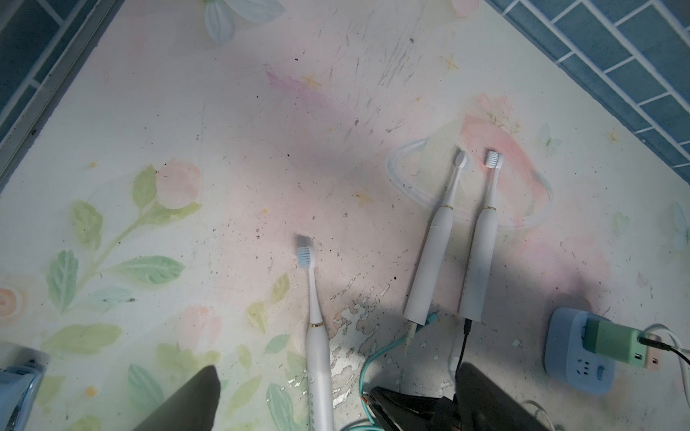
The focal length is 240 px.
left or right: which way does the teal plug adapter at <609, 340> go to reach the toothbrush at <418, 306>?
left
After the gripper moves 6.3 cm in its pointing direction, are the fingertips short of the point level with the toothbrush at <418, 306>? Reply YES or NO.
YES
